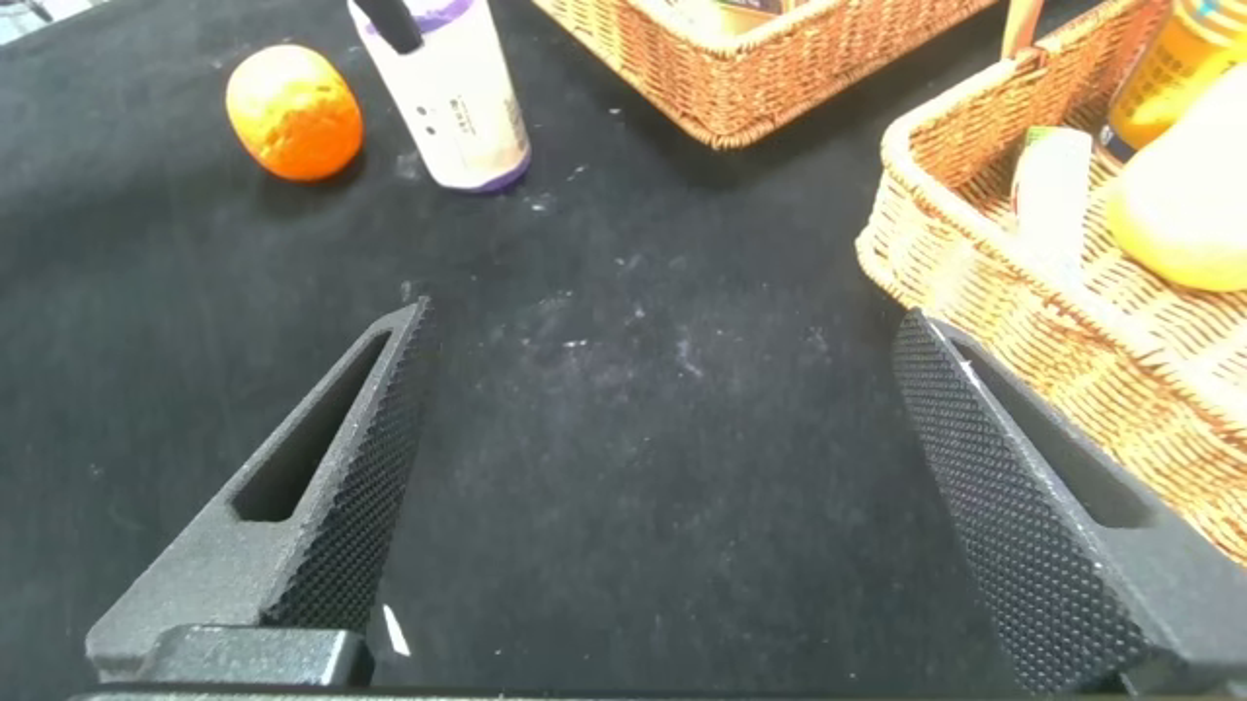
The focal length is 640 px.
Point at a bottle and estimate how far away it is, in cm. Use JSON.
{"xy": [431, 37], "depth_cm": 30.1}
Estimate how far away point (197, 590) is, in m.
0.069
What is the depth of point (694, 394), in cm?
28.9
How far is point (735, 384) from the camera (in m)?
0.289
